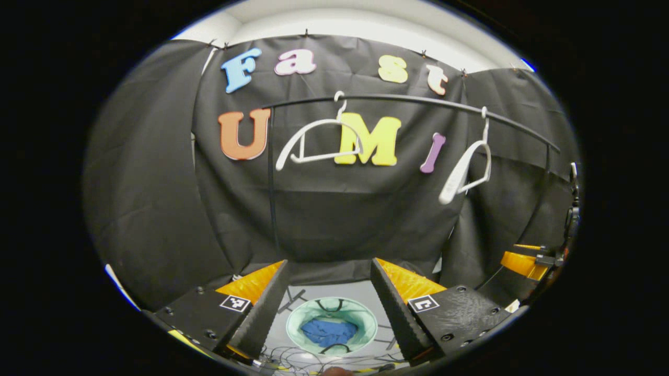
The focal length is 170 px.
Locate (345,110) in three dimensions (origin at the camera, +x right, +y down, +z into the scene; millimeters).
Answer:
(62, -422, 689)

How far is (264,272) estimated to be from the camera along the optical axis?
12.0 cm

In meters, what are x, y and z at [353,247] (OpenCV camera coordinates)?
(0.135, 0.412, 1.023)

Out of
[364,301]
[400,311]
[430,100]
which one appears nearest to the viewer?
[400,311]

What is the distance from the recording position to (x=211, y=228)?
2.507ft

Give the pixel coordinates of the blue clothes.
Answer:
[328,332]

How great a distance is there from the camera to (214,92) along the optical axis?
562 mm

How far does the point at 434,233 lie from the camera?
0.971 meters

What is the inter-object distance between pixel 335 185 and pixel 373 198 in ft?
0.735

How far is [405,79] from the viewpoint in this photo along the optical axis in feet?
2.076

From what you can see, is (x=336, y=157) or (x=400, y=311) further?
(x=336, y=157)

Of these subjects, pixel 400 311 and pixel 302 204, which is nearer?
pixel 400 311

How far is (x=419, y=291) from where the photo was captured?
0.272 feet

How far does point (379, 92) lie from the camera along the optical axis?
2.173 ft

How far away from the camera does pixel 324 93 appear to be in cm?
65.7

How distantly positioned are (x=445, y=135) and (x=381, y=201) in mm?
590

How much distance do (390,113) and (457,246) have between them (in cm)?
105.8

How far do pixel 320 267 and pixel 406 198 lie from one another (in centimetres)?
78.8
